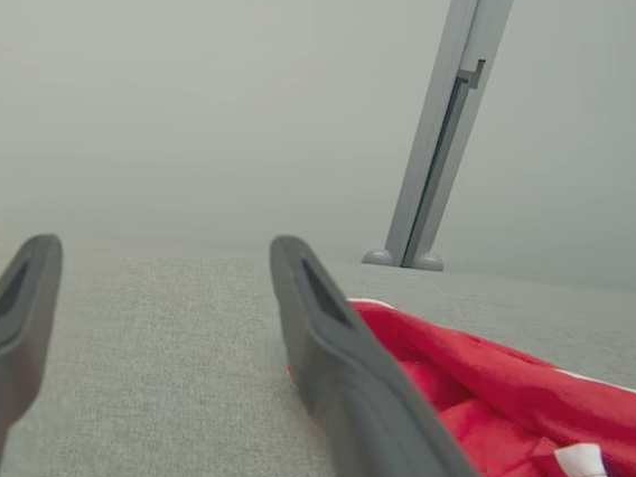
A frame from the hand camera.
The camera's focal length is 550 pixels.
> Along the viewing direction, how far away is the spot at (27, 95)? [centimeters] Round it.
62
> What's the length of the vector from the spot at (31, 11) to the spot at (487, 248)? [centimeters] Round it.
67
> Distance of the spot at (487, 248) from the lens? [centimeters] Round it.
82
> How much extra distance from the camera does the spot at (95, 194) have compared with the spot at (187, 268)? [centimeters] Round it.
29
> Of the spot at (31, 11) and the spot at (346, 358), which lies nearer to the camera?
spot at (346, 358)
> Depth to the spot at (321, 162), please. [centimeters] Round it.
72
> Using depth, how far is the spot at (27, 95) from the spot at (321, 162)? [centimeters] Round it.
39
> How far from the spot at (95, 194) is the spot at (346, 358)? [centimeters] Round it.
69
